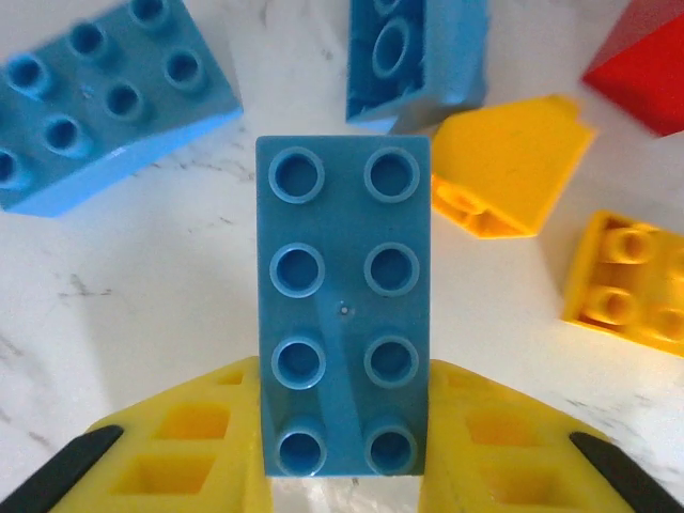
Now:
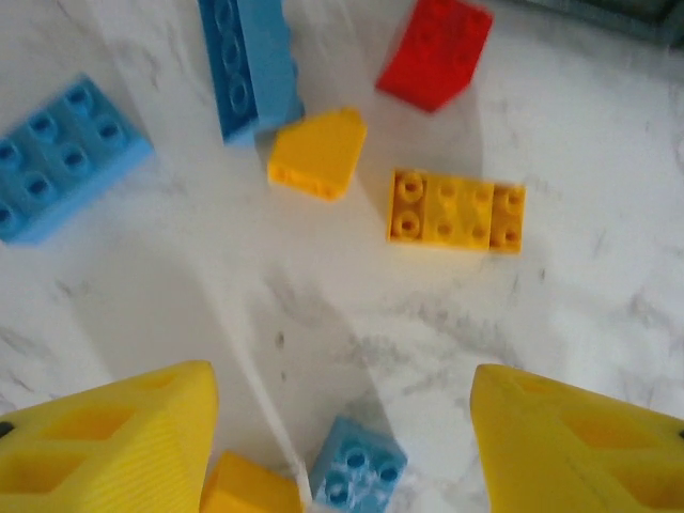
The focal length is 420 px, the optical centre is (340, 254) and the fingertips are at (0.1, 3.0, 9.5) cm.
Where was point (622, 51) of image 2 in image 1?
out of view
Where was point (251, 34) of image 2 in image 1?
out of view
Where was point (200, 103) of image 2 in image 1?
[322, 55]
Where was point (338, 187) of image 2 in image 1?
[521, 221]
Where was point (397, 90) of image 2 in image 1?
[615, 89]
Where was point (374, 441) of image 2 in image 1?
out of view
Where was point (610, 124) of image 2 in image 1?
out of view
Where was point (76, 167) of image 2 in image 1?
[125, 112]
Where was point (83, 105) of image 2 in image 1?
[156, 22]
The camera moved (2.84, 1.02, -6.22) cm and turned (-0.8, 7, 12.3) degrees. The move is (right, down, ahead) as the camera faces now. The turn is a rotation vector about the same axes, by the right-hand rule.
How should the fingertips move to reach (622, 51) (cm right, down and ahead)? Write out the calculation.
Same point in image 1: out of view, so can't triangulate
Estimated depth ≈ 22.0 cm
Right of the camera ≈ 15.0 cm
Down from the camera ≈ -10.8 cm
Offset = (right, down, depth) - fingertips = (15.0, -10.8, 22.0) - (0.1, 3.0, 9.5) = (14.9, -13.8, 12.5) cm
Between the fingers? no
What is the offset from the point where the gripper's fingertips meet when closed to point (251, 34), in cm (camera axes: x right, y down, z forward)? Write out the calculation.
Same point in image 1: out of view, so can't triangulate
Estimated depth ≈ 15.3 cm
Right of the camera = (x - centre x) * depth / focal length = (251 - 340) * 15.3 / 420 = -3.2 cm
Down from the camera = (y - centre y) * depth / focal length = (34 - 254) * 15.3 / 420 = -8.0 cm
Offset = (right, down, depth) - fingertips = (-3.2, -8.0, 15.3) - (0.1, 3.0, 9.5) = (-3.3, -11.0, 5.8) cm
Between the fingers? no
